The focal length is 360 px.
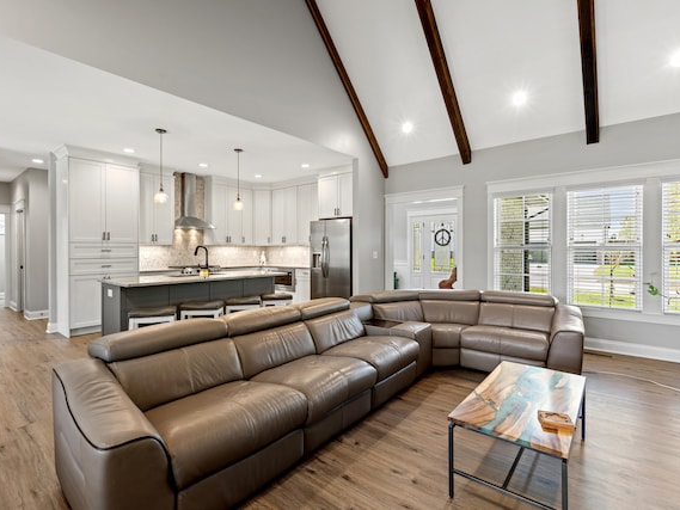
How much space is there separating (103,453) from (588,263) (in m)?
5.45

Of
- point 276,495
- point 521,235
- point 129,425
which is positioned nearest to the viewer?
point 129,425

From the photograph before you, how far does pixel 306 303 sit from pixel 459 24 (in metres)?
3.76

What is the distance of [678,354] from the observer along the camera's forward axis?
13.9 ft

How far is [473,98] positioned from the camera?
5.05m

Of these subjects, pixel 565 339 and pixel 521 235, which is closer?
pixel 565 339

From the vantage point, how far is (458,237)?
5.88 m

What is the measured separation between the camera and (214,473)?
165 cm

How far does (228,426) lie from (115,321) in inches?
123

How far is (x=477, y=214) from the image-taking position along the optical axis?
18.4 feet

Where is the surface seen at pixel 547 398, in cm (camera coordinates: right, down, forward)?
(123, 85, 218)

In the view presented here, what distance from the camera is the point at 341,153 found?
5631mm

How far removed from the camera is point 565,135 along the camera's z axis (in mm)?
4906

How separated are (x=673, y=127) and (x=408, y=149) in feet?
10.7

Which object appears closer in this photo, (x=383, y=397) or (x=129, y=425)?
(x=129, y=425)

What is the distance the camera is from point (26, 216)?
6.63m

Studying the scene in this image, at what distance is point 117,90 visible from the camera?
333cm

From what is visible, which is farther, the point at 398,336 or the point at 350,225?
the point at 350,225

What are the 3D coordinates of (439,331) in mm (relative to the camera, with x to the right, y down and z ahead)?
(1067, 825, 3942)

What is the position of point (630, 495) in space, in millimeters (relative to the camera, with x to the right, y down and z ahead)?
(1537, 1273, 1963)

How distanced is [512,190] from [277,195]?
182 inches

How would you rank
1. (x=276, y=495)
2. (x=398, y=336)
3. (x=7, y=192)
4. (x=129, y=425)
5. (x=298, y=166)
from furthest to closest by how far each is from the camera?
(x=7, y=192) > (x=298, y=166) > (x=398, y=336) > (x=276, y=495) > (x=129, y=425)

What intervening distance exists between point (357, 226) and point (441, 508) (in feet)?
14.9
